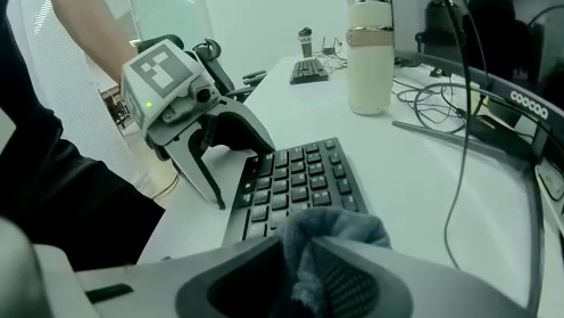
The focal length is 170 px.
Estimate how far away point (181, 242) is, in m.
0.16
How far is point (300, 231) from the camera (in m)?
0.11
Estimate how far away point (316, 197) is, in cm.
14.9
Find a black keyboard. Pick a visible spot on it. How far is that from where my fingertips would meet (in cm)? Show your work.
Where the fingertips would meet: at (284, 232), depth ≈ 10.7 cm
Black keyboard: at (284, 182), depth ≈ 17.6 cm
Ahead = object depth - fingertip depth = 17.6 - 10.7 = 6.9 cm
Right of the fingertips ≈ -0.4 cm
Down from the fingertips ≈ -2.1 cm
Straight-line distance = √(ahead² + right² + down²) = √(6.9² + (-0.4)² + (-2.1)²) = 7.2 cm
